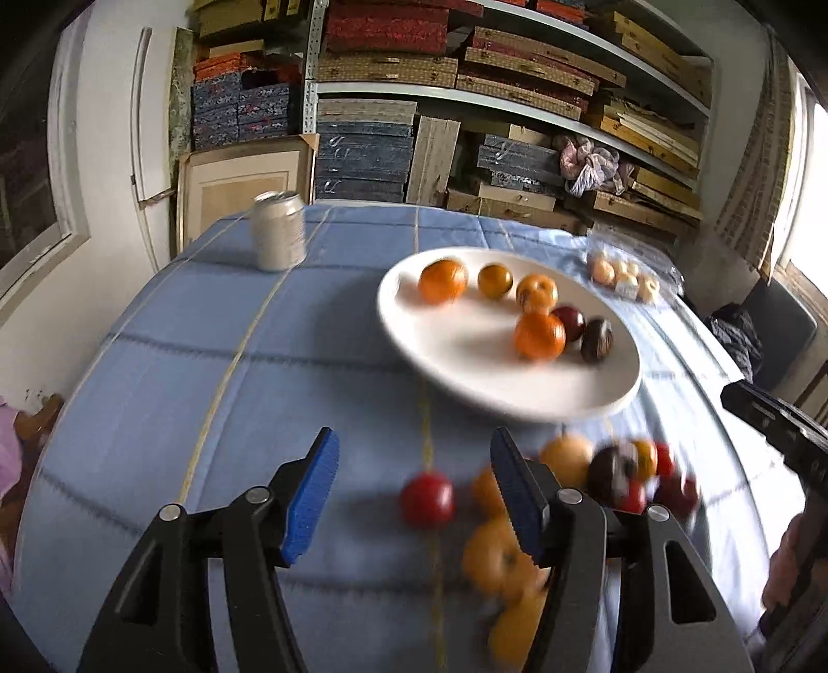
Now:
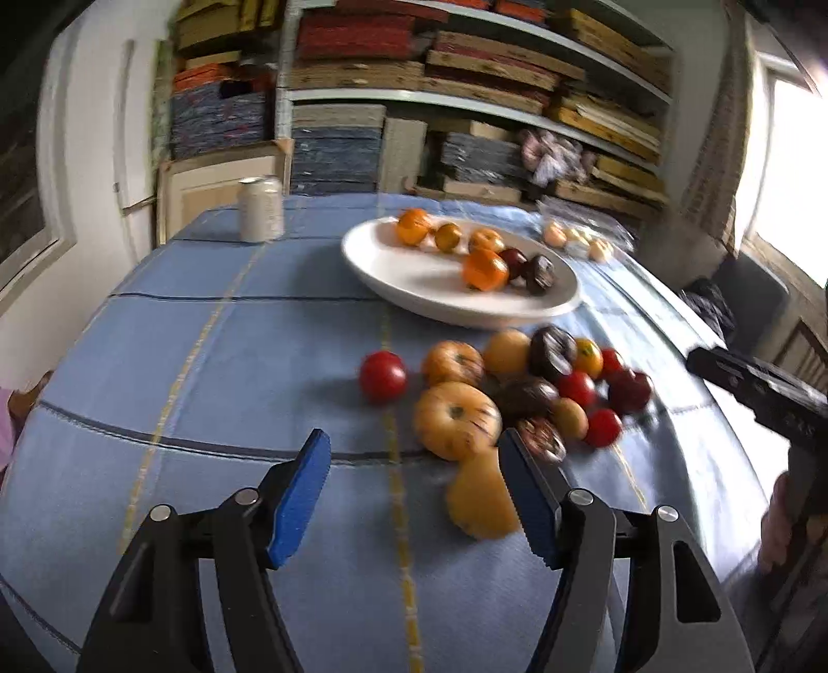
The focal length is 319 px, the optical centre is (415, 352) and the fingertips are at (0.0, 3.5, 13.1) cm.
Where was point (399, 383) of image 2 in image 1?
[445, 512]
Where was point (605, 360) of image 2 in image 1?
[659, 462]
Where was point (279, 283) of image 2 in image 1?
[300, 335]
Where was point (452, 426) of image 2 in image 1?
[502, 575]
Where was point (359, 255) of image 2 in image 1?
[394, 317]
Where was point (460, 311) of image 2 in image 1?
[513, 407]
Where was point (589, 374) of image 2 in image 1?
[644, 482]
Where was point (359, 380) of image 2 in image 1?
[399, 504]
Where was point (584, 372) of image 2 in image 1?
[640, 482]
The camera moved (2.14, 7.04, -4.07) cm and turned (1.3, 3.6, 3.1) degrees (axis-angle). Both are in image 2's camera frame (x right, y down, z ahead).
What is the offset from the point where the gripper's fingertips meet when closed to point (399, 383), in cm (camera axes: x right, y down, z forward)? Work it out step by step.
Same point in image 1: (445, 512)
Lens distortion: too large to triangulate
Depth: about 19.3 cm
Right of the camera = (x - centre x) * depth / focal length = (399 - 415) * 19.3 / 319 = -1.0 cm
Down from the camera = (y - centre y) * depth / focal length = (383 - 352) * 19.3 / 319 = 1.9 cm
From the fingertips = (right, down, depth) - fingertips = (-1.0, 1.9, 19.3) - (0.0, 3.5, 13.1) = (-1.0, -1.6, 6.2) cm
Between the fingers? no
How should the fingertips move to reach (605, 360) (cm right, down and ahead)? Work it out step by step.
Same point in image 1: (659, 462)
Lens distortion: too large to triangulate
Depth: about 23.1 cm
Right of the camera: about 15.8 cm
Down from the camera: about 0.6 cm
From the fingertips = (right, down, depth) - fingertips = (15.8, 0.6, 23.1) - (0.0, 3.5, 13.1) = (15.8, -2.9, 10.0) cm
Between the fingers? no
